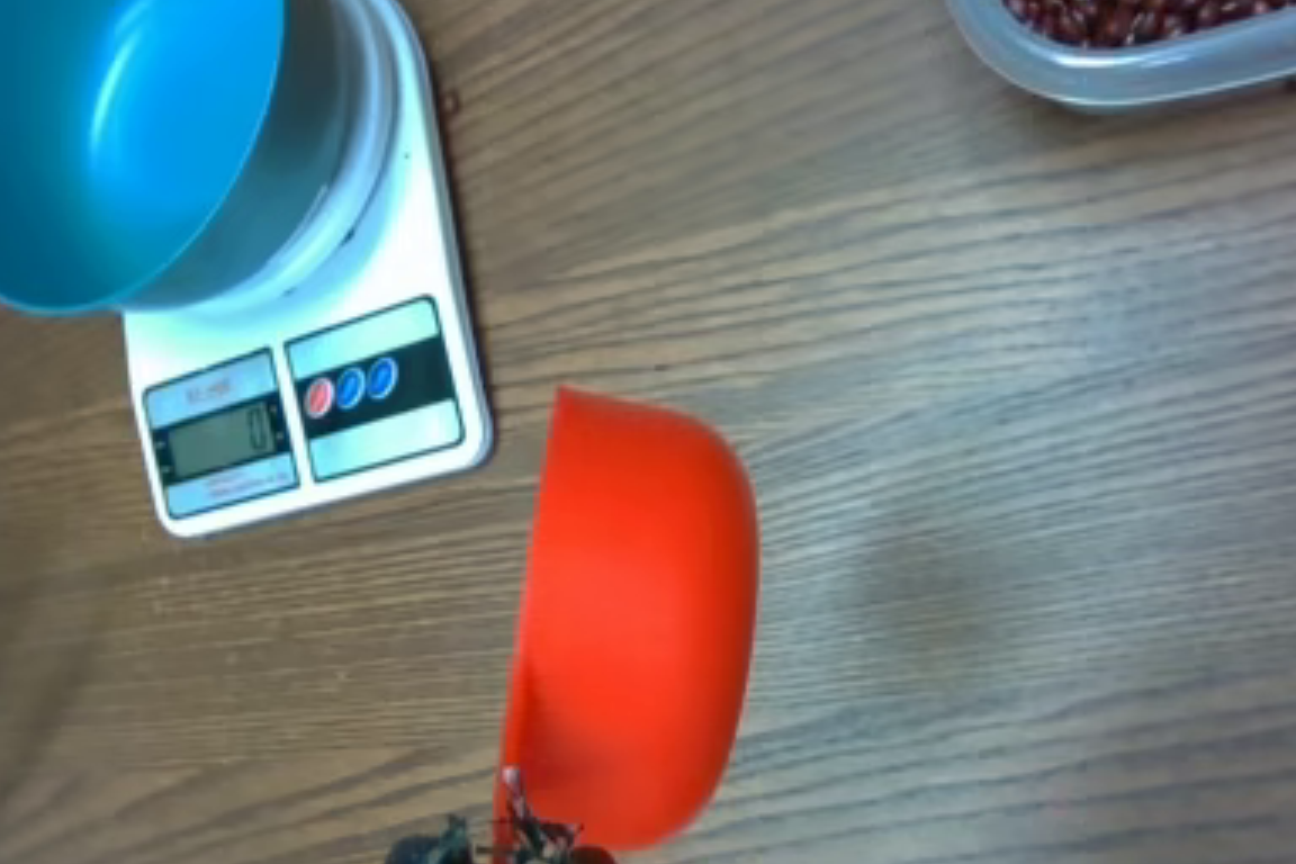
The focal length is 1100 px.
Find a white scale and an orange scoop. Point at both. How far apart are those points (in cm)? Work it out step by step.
White scale: pixel (312, 393), depth ~ 41.4 cm
Orange scoop: pixel (639, 578), depth ~ 12.3 cm
Gap across the image ~ 10.9 cm
Depth gap = 41.4 - 12.3 = 29.1 cm
Total distance = sqrt(gap across the image**2 + depth gap**2) = sqrt(10.9**2 + 29.1**2) = 31.1 cm
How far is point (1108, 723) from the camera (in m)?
0.31
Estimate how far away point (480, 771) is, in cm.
39.8
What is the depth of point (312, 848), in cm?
42.6
